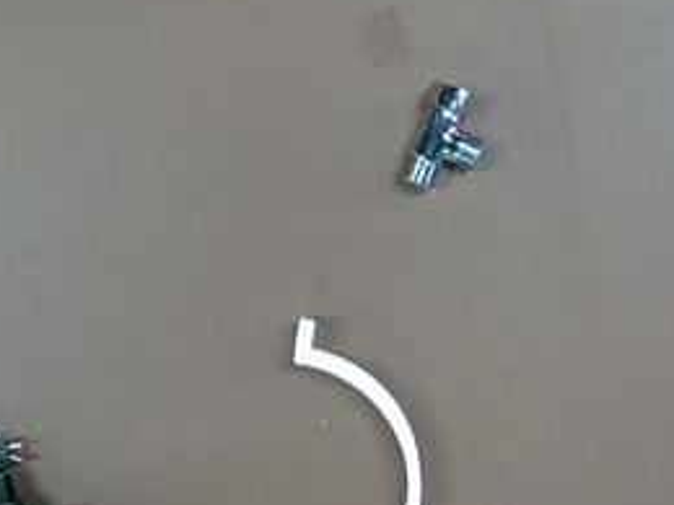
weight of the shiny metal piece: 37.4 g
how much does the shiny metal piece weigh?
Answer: it weighs 37.4 g.
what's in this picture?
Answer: a shiny t-shaped metal piece and a curved white piece lie on a plain brownish surface, with a bit of something dark at the lower left edge.
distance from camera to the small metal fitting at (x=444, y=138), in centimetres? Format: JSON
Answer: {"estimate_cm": 56.8}
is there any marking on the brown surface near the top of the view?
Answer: yes, there's a faint, slightly darker four-sided patch there.
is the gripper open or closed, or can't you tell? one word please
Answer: unclear
